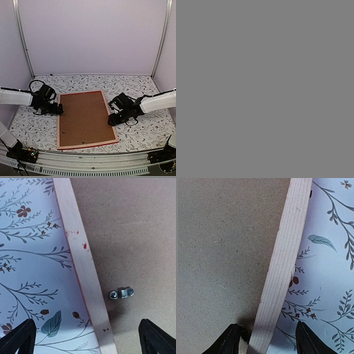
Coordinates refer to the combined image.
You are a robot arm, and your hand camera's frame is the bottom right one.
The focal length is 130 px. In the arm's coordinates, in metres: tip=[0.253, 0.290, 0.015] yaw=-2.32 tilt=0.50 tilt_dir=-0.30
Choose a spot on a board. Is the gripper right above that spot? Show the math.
Board: pixel (213, 251)
Where the gripper would land: (267, 329)
Offset right in the picture ≈ -0.051 m
Offset up in the picture ≈ 0.067 m
Picture right, in the arm's axes = (cos(yaw), sin(yaw)) = (cos(-2.32), sin(-2.32)) = (-0.681, -0.732)
Picture up, in the arm's axes = (-sin(yaw), cos(yaw)) = (0.732, -0.681)
Move = offset right * picture right + offset up * picture up = -0.051 * (-0.681, -0.732) + 0.067 * (0.732, -0.681) = (0.084, -0.008) m
Target = tip + move = (0.253, 0.290) + (0.084, -0.008) = (0.337, 0.282) m
Length of the move = sqrt(0.084^2 + (-0.008)^2) = 0.084 m
Lined up (within 0.02 m)? 0.084 >= 0.02, so no
